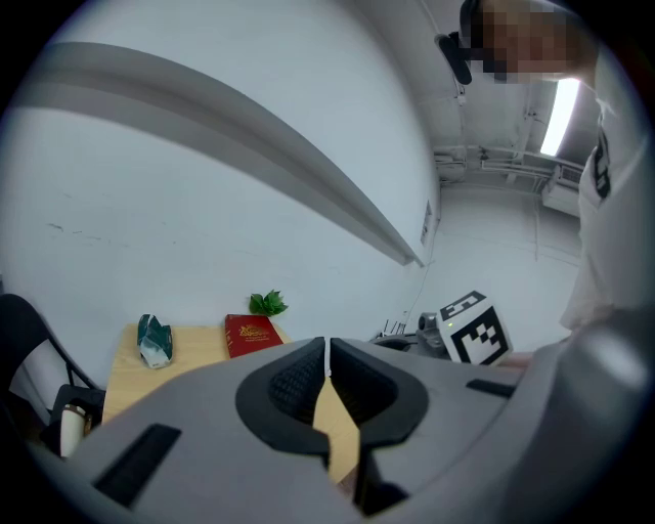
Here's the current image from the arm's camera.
Between the point at column 421, row 257 and the point at column 420, row 386, what's closest to the camera? the point at column 420, row 386
How far does the camera sit from the point at column 246, row 150? 463 mm
Check whether the distance from the camera to the point at column 269, row 124 is below 750 mm. yep
Pick the nearer of the point at column 266, row 357 and the point at column 244, row 127. the point at column 266, row 357
Tell me how far into the scene the point at column 420, row 129 sits, measured from the camera. 1281 mm
